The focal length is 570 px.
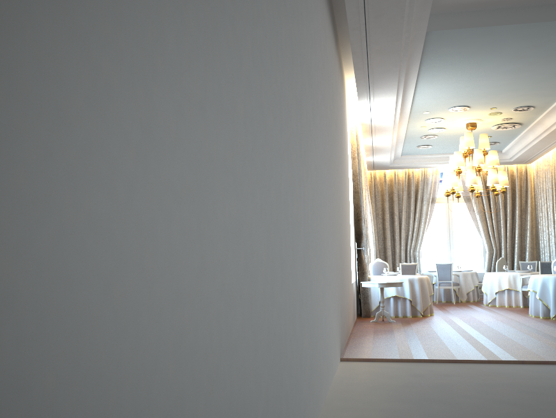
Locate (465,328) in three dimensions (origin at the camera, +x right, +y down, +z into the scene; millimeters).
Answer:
(3209, 2035, 9687)

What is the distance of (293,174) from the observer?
3.46m

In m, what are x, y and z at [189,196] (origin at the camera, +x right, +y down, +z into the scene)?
(-0.24, -0.03, 1.54)

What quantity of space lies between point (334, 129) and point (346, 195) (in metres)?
2.53

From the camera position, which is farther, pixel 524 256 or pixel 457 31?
pixel 524 256

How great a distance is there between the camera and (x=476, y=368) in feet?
20.6

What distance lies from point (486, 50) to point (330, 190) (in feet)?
13.7

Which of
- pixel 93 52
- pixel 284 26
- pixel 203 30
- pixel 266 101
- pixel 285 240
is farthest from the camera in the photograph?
pixel 284 26

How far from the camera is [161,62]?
136cm

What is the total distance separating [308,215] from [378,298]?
8204 mm

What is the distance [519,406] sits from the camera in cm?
461

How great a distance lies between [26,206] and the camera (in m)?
0.82

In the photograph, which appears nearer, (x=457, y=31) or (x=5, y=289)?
(x=5, y=289)

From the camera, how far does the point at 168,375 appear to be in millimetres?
1353

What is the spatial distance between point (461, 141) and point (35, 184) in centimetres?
1320

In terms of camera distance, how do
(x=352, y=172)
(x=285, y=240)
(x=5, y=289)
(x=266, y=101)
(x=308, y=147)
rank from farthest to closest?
1. (x=352, y=172)
2. (x=308, y=147)
3. (x=285, y=240)
4. (x=266, y=101)
5. (x=5, y=289)

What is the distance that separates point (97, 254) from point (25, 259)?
0.21 metres

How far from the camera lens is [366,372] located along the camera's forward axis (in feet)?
20.1

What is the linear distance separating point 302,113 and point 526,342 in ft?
18.6

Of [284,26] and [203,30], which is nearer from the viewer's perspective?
[203,30]

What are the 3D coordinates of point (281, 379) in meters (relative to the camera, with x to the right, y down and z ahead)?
(0.02, 0.85, 2.84)

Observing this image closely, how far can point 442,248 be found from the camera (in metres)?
24.2

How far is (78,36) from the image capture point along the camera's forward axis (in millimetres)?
982
